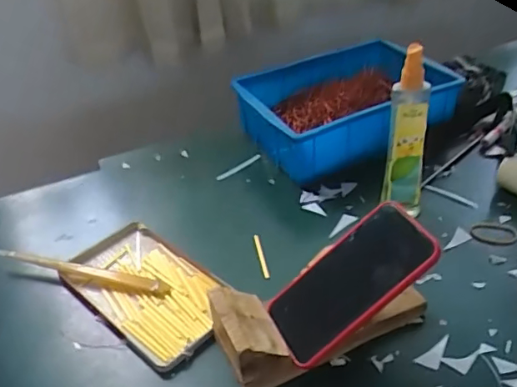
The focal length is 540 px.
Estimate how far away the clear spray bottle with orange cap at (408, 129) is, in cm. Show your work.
Opposite edges: (416, 42), (400, 205)
True size ≈ 18.7 cm
Apparent size = √((416 − 400)² + (205 − 42)²) = 164 px
Depth = focal length × true size ÷ apparent size = 540 × 18.7 ÷ 164 = 61.6 cm
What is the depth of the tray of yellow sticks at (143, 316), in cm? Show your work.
Opposite edges: (96, 243), (205, 342)
True size ≈ 16.5 cm
Apparent size = √((205 − 96)² + (342 − 243)²) = 147 px
Depth = focal length × true size ÷ apparent size = 540 × 16.5 ÷ 147 = 60.6 cm
